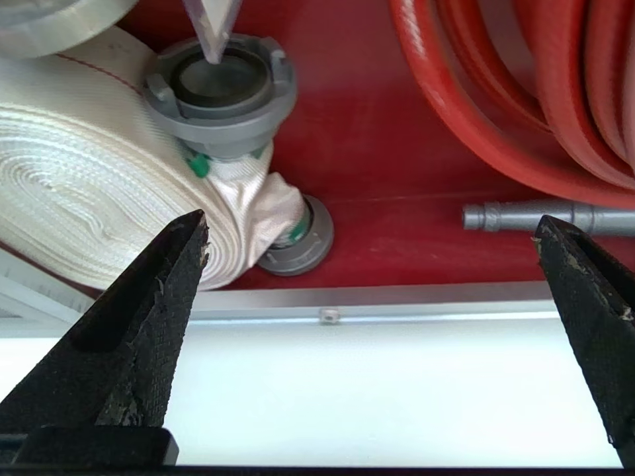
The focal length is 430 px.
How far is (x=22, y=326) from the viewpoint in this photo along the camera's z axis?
1.772ft

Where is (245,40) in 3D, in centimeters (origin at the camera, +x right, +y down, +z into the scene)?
(-5.6, -15.3, 33.3)

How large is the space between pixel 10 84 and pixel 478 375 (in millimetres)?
411

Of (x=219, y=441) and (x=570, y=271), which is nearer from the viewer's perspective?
(x=570, y=271)

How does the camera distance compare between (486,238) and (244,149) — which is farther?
(486,238)

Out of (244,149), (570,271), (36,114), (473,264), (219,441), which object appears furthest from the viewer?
(473,264)

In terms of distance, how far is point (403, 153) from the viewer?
475 mm

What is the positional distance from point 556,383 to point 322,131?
1.071 feet

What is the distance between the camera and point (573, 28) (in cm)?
16.9

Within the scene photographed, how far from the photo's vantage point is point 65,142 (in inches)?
11.05

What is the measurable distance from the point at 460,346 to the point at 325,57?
28.9cm

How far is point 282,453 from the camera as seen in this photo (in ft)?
1.216

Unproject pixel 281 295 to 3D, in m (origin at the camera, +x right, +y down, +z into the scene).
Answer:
(-0.037, 0.060, 0.443)

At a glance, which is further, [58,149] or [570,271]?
[58,149]

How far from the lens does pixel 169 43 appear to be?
347 mm

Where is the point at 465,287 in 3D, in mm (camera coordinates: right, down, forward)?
(147, 50, 413)

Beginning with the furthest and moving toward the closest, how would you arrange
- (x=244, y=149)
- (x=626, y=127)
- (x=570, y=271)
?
(x=244, y=149)
(x=626, y=127)
(x=570, y=271)

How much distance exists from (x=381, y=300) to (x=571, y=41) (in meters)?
0.289

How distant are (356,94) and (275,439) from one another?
0.324 m

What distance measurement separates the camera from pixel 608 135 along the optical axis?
0.208 meters

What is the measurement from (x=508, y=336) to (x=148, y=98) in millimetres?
363

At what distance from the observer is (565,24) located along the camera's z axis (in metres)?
0.168

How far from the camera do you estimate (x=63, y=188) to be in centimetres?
32.9
